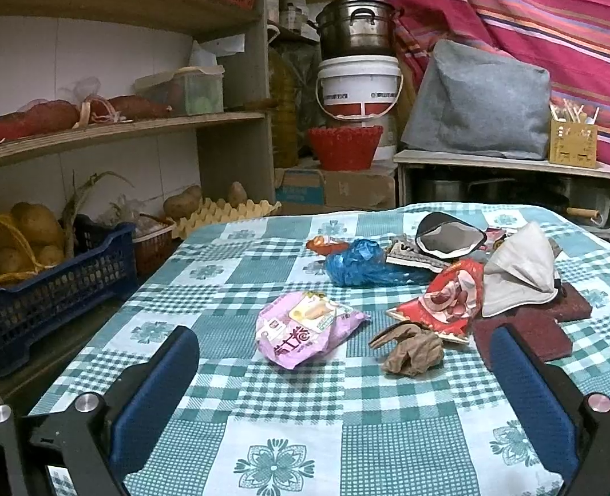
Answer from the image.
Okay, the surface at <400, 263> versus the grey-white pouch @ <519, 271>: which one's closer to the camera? the grey-white pouch @ <519, 271>
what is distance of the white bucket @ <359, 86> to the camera Looks like 109.0 cm.
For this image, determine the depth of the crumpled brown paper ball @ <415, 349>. Somewhere near 23.9 cm.
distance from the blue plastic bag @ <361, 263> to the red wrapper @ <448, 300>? They're about 11.2 cm apart.
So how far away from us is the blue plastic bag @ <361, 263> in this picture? The depth is 38.5 cm.
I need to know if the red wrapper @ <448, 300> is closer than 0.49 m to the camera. Yes.
